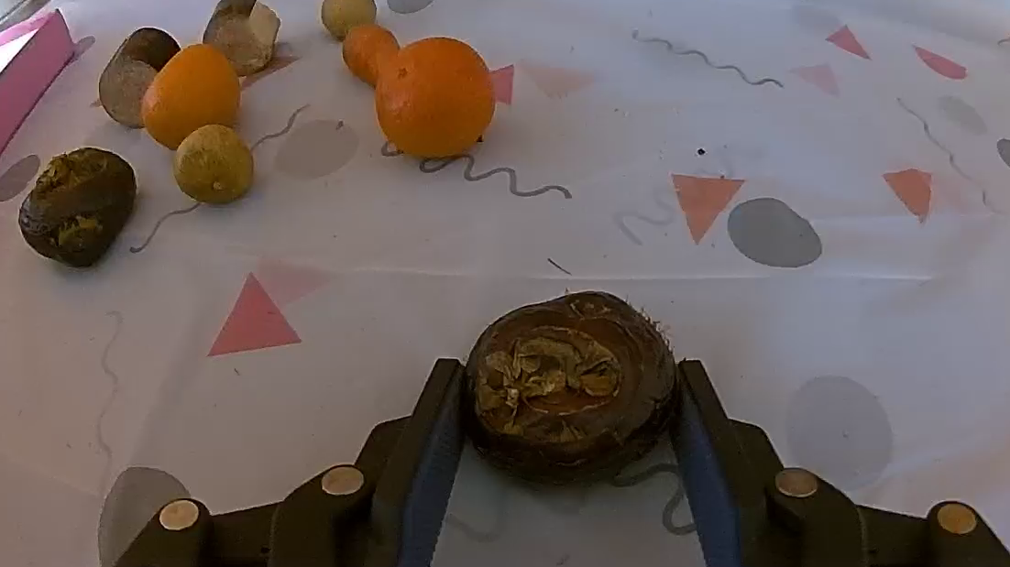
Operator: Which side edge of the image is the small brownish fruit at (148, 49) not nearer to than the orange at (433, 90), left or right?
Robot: right
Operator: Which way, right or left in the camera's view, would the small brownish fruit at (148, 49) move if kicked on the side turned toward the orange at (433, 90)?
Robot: left
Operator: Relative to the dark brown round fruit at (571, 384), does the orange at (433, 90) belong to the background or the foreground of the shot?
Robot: the background
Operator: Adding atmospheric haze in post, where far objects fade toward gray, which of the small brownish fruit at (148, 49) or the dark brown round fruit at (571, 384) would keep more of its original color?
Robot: the dark brown round fruit
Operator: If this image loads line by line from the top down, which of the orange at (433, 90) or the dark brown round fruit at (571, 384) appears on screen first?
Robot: the orange
